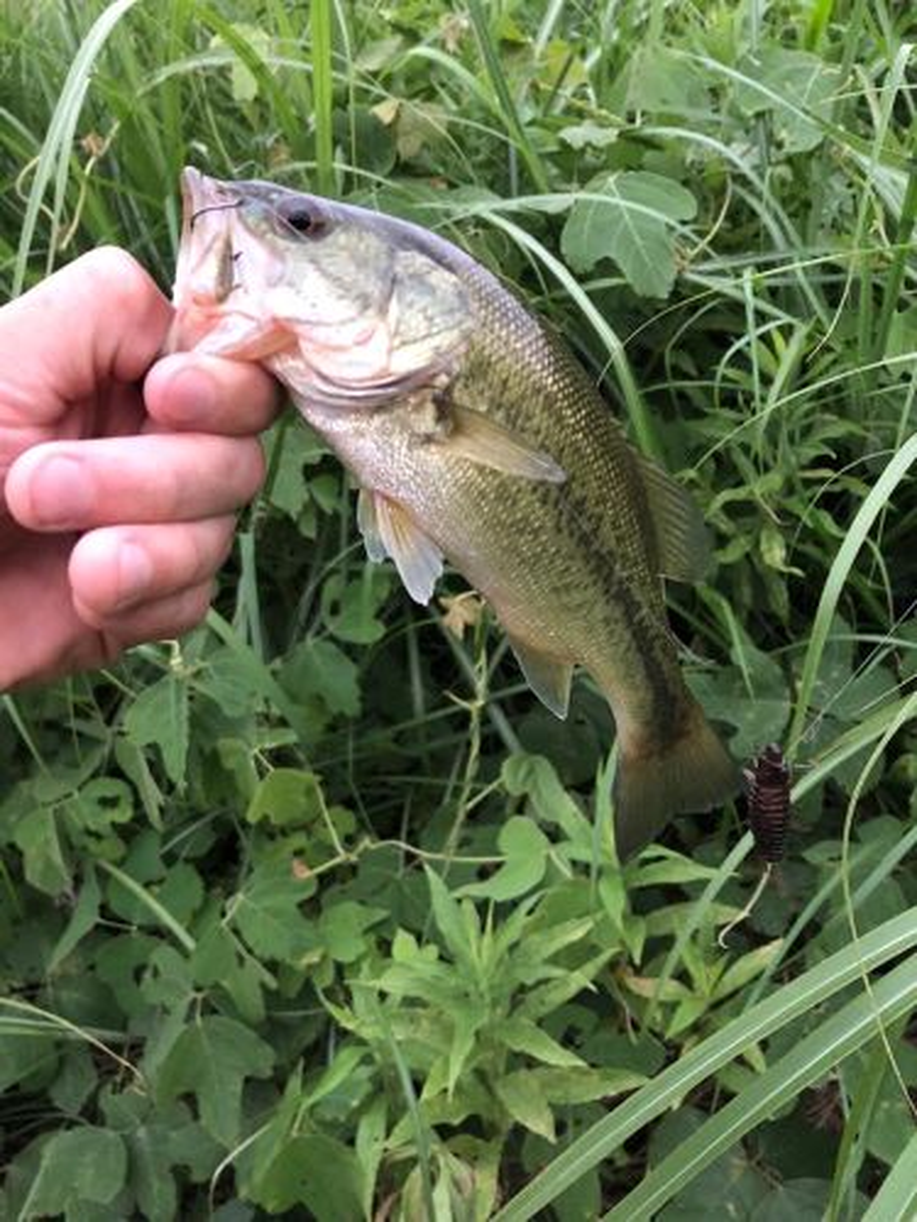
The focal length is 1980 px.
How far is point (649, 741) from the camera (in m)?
0.781
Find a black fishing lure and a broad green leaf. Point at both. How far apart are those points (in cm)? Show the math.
Black fishing lure: at (769, 802), depth ~ 70.9 cm
Broad green leaf: at (629, 228), depth ~ 88.3 cm
Offset across the image ~ 24.1 cm
Depth offset = 88.3 - 70.9 = 17.4 cm
Distance = sqrt(offset across the image**2 + depth offset**2) = sqrt(24.1**2 + 17.4**2) = 29.7 cm
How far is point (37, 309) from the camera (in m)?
0.709
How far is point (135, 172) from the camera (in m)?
0.948
